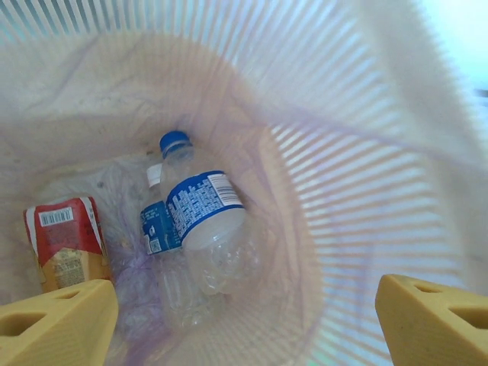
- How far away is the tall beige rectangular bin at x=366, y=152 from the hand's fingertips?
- The straight-line distance between the gripper tips and the tall beige rectangular bin at x=366, y=152 is 7.1 centimetres.
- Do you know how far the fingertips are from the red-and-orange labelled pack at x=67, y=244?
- Distance from the fingertips to the red-and-orange labelled pack at x=67, y=244: 22.5 centimetres.
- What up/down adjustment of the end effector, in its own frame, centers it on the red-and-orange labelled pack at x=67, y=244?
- In the gripper frame, the vertical correction needed to align with the red-and-orange labelled pack at x=67, y=244 is 9.1 centimetres down.
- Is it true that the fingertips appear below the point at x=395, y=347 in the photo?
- No.
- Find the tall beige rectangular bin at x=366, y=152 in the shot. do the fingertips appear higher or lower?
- In the shot, the fingertips appear lower than the tall beige rectangular bin at x=366, y=152.
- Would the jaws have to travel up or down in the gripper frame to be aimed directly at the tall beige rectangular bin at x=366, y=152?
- In gripper coordinates, the vertical direction toward the tall beige rectangular bin at x=366, y=152 is up.
